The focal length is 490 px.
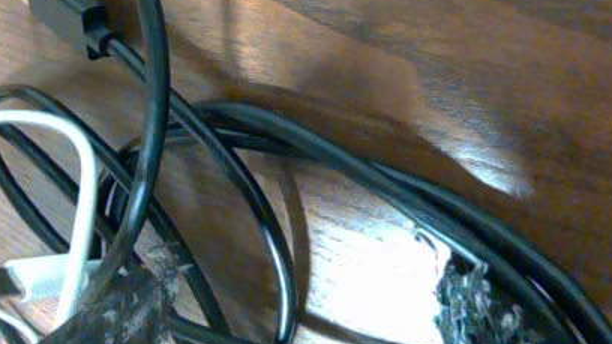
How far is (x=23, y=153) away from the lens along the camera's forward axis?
14.9 cm

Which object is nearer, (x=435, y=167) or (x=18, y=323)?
(x=435, y=167)

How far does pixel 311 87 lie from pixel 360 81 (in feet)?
0.04

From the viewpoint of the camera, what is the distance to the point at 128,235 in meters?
0.10

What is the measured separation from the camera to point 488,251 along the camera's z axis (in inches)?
3.34

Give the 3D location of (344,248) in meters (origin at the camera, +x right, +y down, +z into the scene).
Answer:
(0.008, 0.017, 0.109)

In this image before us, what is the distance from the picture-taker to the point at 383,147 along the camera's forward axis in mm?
96

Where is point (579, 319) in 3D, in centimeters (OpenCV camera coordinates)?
(4.5, 2.4, 8.2)

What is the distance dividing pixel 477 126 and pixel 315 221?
1.65 inches

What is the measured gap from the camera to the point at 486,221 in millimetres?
86

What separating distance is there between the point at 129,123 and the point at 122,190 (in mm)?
18

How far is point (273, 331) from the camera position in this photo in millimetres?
129

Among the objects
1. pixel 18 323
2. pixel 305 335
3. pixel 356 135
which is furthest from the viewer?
pixel 18 323

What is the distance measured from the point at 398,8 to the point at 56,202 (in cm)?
13.2

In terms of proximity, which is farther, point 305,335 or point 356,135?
point 305,335

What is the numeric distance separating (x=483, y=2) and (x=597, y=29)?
0.67 inches

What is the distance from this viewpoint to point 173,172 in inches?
5.06

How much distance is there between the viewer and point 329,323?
118mm

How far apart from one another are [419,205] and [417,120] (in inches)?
0.61

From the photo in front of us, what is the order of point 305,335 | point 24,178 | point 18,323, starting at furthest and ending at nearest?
1. point 18,323
2. point 24,178
3. point 305,335

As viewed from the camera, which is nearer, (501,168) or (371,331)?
(501,168)

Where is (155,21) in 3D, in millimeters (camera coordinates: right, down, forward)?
(-32, -31, 99)

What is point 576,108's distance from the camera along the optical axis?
0.08m
